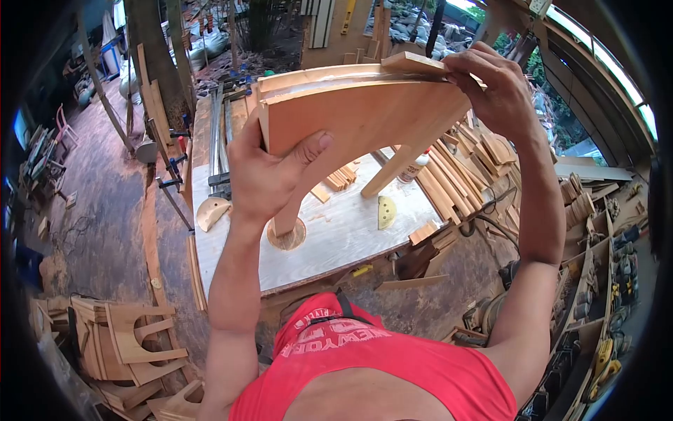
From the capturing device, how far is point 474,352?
16.6cm

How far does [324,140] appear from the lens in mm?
200

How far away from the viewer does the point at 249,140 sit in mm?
180

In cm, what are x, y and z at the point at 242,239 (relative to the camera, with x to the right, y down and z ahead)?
(-10.2, 3.5, 21.8)

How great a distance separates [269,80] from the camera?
13.9 centimetres

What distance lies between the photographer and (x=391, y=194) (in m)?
0.76

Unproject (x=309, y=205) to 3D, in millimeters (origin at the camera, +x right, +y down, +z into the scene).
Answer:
(-85, -3, 673)

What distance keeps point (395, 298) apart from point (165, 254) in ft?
5.89

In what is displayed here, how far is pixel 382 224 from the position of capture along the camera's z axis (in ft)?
2.23

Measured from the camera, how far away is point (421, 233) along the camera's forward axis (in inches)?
27.69

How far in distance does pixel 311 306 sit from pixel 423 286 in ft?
3.95

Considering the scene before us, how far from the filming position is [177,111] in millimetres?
1559

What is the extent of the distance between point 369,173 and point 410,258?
663mm

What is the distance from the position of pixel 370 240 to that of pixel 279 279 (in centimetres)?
30.1

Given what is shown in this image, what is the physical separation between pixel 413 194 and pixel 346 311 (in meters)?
0.50

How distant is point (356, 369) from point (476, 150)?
1.07 meters

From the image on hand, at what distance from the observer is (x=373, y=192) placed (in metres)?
0.68

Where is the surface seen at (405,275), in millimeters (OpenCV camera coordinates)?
(478, 478, 1395)
